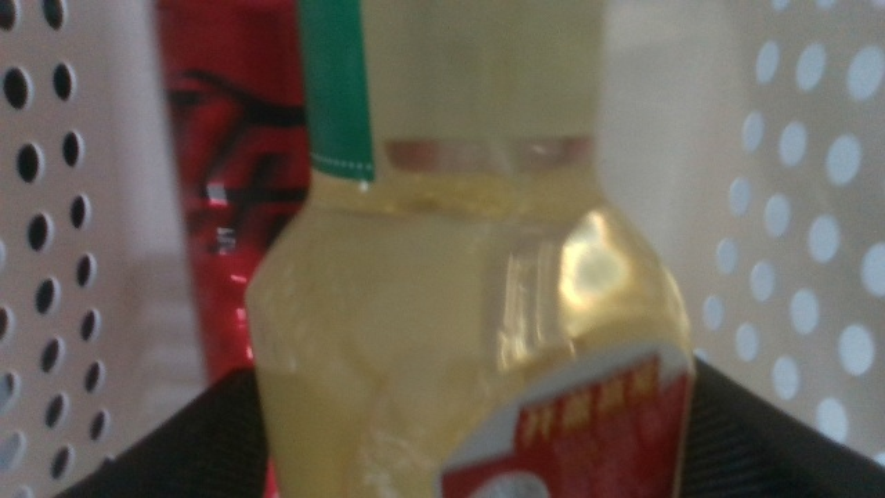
### How far laterally do the gripper fingers have to travel to be aligned with the perforated dustbin, in inches?
right: 4.2 inches

### Gripper needs to face the red soda can. What's the shift across and up/down, in inches?
left: 2.8 inches; up: 1.0 inches

### Given the gripper's current pointing direction, how far ahead of the fingertips is the red soda can, in inches?
3.6 inches

### Could you estimate how far the yellow-liquid bottle is from the fingertips of the gripper, in inches?
1.7 inches

